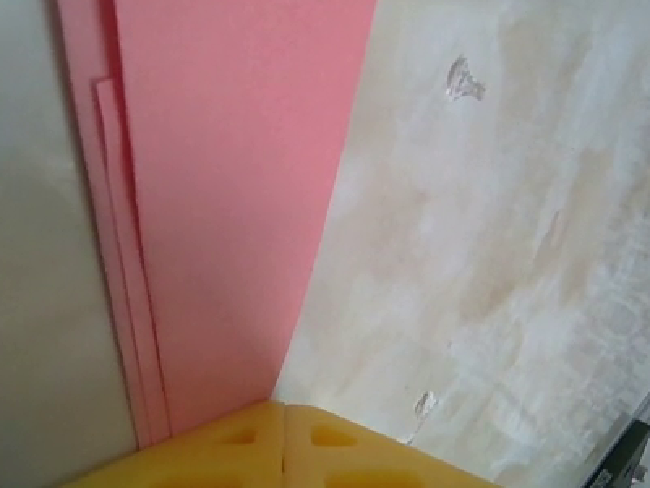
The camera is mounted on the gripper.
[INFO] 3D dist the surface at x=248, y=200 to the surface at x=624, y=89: 13.8 cm
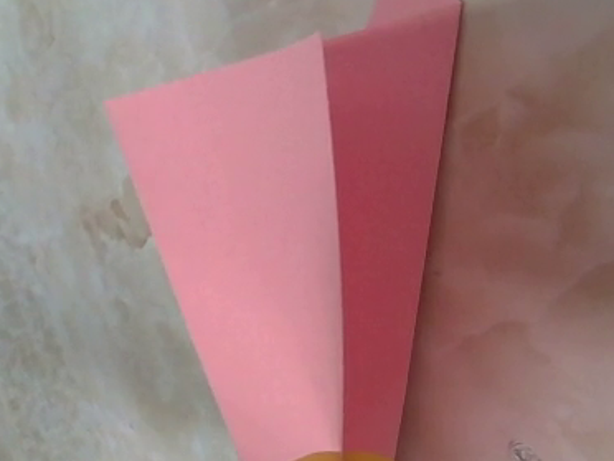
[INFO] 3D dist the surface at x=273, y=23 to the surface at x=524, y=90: 6.7 cm
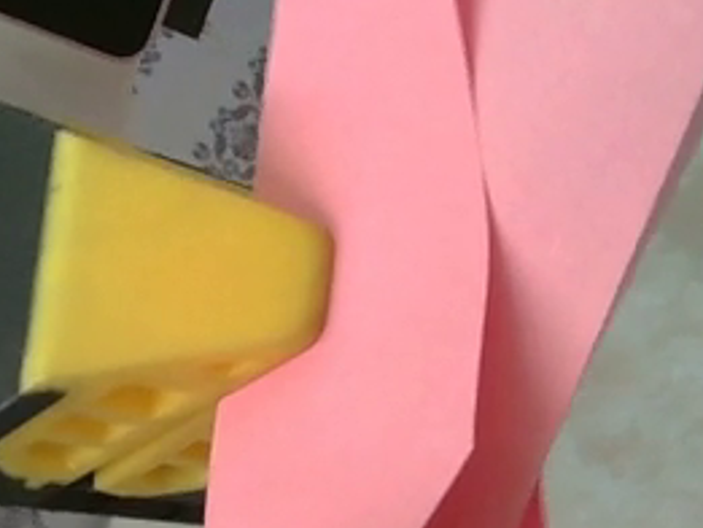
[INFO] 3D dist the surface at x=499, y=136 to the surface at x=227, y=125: 77.1 cm
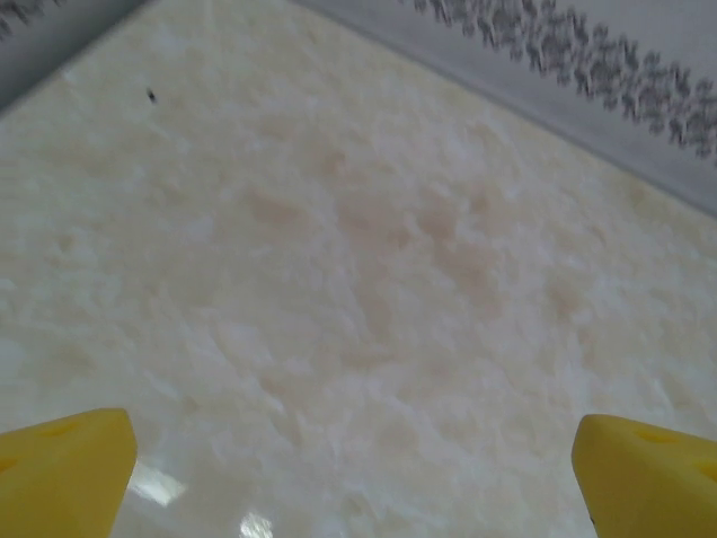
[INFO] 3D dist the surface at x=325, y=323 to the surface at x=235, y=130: 19.6 cm
